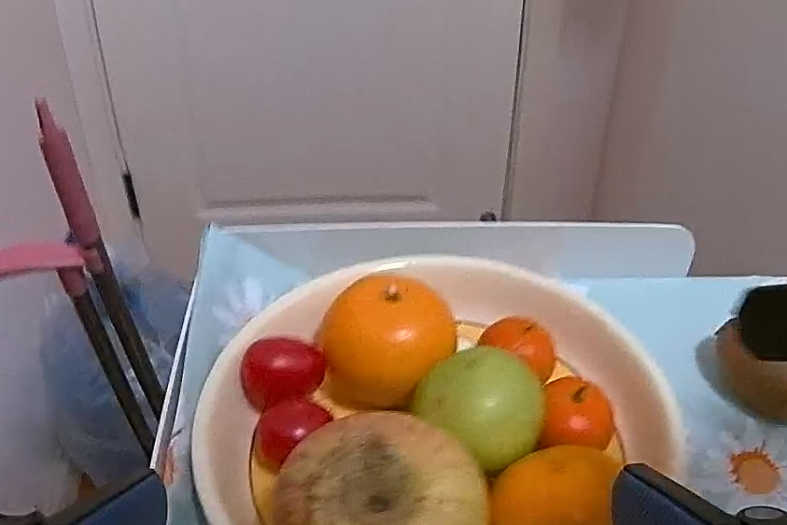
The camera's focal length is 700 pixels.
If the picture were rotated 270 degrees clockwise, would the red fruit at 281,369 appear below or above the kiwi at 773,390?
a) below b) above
a) below
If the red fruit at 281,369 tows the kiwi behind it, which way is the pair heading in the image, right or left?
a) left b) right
a) left
